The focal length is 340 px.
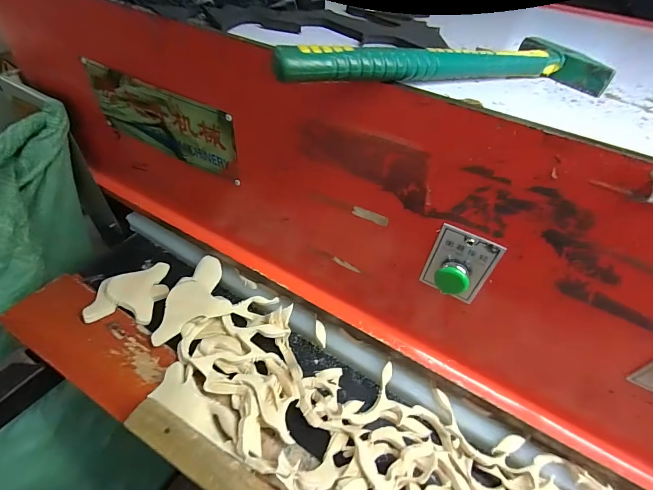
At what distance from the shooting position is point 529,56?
305 millimetres

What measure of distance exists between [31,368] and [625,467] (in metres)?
0.808

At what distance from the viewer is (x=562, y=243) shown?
0.282 m

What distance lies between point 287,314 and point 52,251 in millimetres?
475

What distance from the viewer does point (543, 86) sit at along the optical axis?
313 mm

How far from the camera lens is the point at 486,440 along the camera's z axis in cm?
46.0

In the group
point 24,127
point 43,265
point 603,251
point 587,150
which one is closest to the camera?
point 587,150

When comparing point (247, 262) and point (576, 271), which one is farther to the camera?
point (247, 262)

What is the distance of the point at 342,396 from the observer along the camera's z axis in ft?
1.650

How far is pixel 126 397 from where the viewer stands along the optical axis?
1.548 feet

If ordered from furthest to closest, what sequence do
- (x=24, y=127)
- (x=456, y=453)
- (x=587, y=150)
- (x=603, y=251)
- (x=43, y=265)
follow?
(x=43, y=265)
(x=24, y=127)
(x=456, y=453)
(x=603, y=251)
(x=587, y=150)

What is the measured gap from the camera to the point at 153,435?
0.400 m

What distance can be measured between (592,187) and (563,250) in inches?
2.54

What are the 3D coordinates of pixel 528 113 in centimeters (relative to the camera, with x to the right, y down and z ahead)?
(16.1, -10.5, 26.8)

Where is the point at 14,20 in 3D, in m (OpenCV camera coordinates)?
(-0.486, -0.349, 0.524)

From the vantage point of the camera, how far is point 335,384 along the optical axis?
0.512m

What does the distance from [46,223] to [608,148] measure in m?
0.781

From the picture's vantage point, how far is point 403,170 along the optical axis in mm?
321

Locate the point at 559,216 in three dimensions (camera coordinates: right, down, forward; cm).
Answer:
(18.5, -2.3, 26.7)

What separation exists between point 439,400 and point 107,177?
0.674m

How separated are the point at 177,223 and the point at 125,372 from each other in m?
0.257

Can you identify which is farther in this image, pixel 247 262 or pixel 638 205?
pixel 247 262

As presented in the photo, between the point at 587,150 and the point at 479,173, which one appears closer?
the point at 587,150
